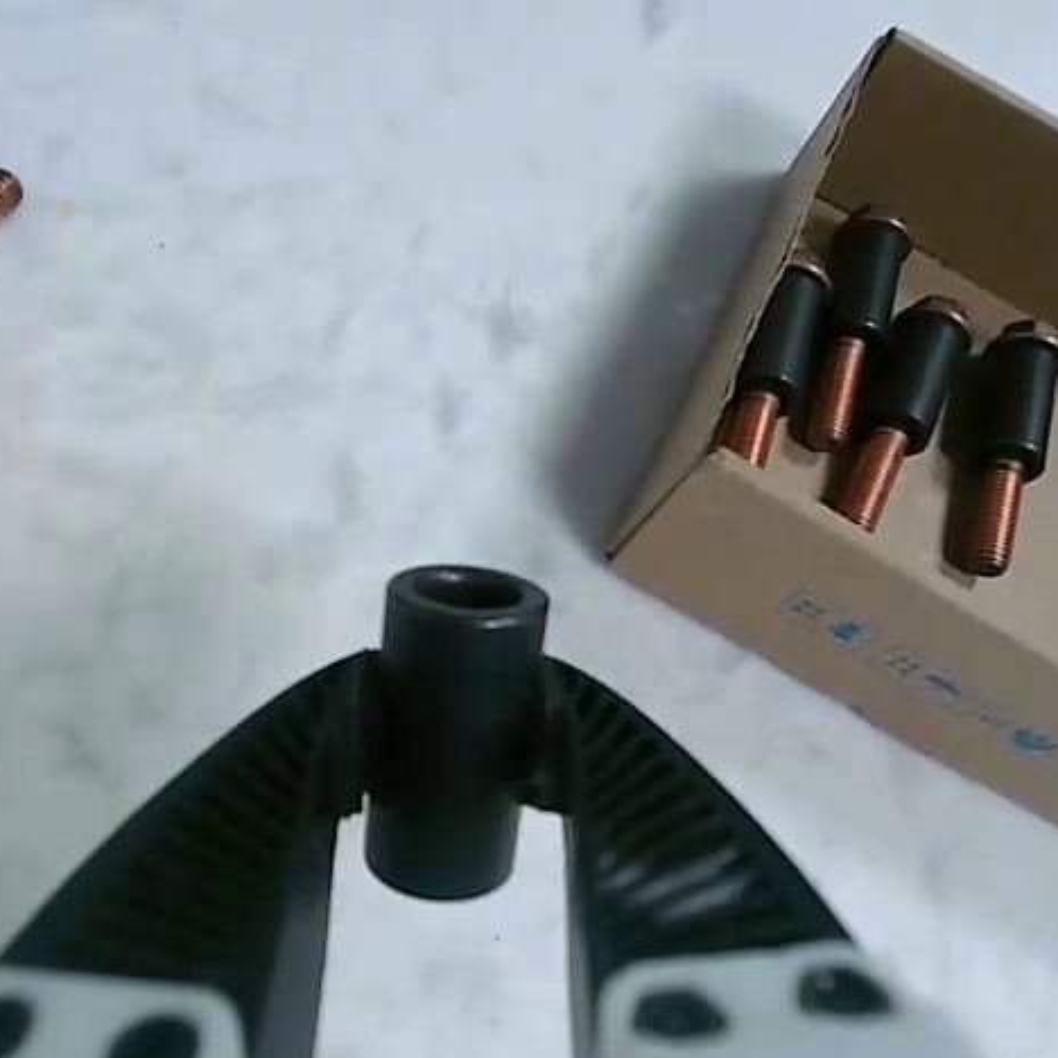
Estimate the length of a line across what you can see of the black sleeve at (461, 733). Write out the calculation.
True span ≈ 2.0 cm
Edge pixels: (380, 729), (540, 738)
Apparent span = √((540 - 380)² + (738 - 729)²) = 160 px
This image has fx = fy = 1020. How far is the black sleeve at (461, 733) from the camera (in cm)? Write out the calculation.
Depth = focal length × true span / apparent span = 1020 × 2.0 / 160 = 12.8 cm
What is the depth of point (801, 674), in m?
0.223
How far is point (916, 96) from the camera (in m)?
0.247
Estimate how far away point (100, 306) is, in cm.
23.8
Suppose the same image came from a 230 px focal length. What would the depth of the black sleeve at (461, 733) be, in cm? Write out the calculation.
Depth = focal length × true span / apparent span = 230 × 2.0 / 160 = 2.9 cm
